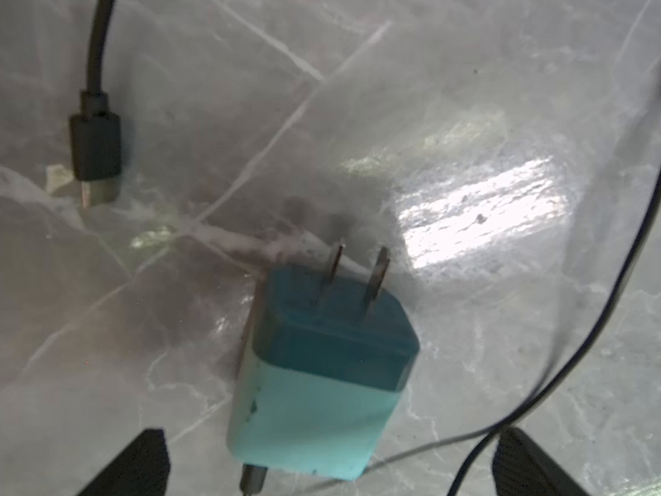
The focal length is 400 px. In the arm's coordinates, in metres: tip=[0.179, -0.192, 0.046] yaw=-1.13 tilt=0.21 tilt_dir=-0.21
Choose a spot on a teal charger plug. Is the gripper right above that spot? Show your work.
Teal charger plug: pixel (329, 354)
Spot straight below the gripper: (330, 421)
Error right in the picture ≈ -0.001 m
Error up in the picture ≈ 0.019 m
Picture right, in the arm's axes = (cos(yaw), sin(yaw)) = (cos(-1.13), sin(-1.13)) = (0.427, -0.904)
Picture up, in the arm's axes = (-sin(yaw), cos(yaw)) = (0.904, 0.427)
Move = error right * picture right + error up * picture up = -0.001 * (0.427, -0.904) + 0.019 * (0.904, 0.427) = (0.017, 0.009) m
New position = tip + move = (0.179, -0.192) + (0.017, 0.009) = (0.196, -0.183) m
Distance to move = sqrt(0.017^2 + 0.009^2) = 0.019 m
Lined up (within 0.02 m)? 0.019 < 0.02, so yes
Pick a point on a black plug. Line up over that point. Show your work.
Black plug: pixel (94, 128)
Spot straight below the gripper: (330, 421)
Error right in the picture ≈ -0.052 m
Error up in the picture ≈ 0.069 m
Picture right, in the arm's axes = (cos(yaw), sin(yaw)) = (cos(-1.13), sin(-1.13)) = (0.427, -0.904)
Picture up, in the arm's axes = (-sin(yaw), cos(yaw)) = (0.904, 0.427)
Move = error right * picture right + error up * picture up = -0.052 * (0.427, -0.904) + 0.069 * (0.904, 0.427) = (0.040, 0.076) m
New position = tip + move = (0.179, -0.192) + (0.040, 0.076) = (0.219, -0.116) m
Distance to move = sqrt(0.040^2 + 0.076^2) = 0.086 m
Lined up before moving (within 0.02 m)? 0.086 >= 0.02, so no
